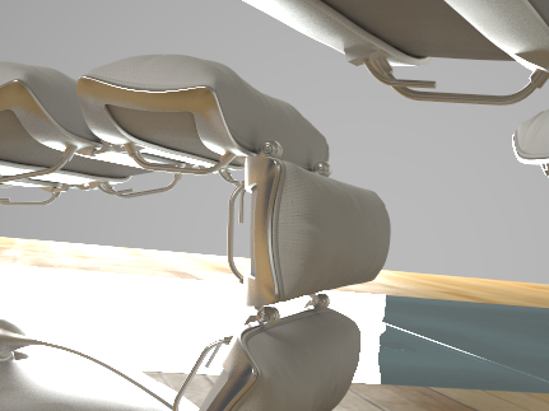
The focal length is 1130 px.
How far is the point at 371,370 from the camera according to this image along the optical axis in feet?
6.47

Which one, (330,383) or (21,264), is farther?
(21,264)

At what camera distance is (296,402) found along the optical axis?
40.4 inches

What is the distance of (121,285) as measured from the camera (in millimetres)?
3530

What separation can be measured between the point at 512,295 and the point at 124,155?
14.0ft

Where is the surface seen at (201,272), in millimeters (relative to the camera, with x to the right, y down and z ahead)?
(-299, 281, 4724)

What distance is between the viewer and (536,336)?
3.04 meters

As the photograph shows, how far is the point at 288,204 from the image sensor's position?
3.11 feet

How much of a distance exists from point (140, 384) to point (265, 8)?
2.52 feet

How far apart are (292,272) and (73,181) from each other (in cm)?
49

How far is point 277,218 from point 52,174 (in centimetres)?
42

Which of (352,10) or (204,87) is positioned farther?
(204,87)

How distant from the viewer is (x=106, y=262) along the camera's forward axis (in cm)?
483

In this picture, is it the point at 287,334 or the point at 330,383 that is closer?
the point at 287,334

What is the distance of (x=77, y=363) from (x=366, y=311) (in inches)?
84.2

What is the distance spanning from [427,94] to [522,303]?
4.16 m

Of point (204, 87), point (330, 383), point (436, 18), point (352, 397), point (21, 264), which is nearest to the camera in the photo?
point (436, 18)

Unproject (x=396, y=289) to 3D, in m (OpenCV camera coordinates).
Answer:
(0.53, 0.36, 4.86)

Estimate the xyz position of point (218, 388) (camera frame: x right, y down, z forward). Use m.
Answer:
(-0.05, 0.16, 0.98)

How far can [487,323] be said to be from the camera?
10.9 ft

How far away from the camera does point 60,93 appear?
3.51 ft

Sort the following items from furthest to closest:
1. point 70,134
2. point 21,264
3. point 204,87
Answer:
1. point 21,264
2. point 70,134
3. point 204,87

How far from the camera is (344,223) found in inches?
41.0
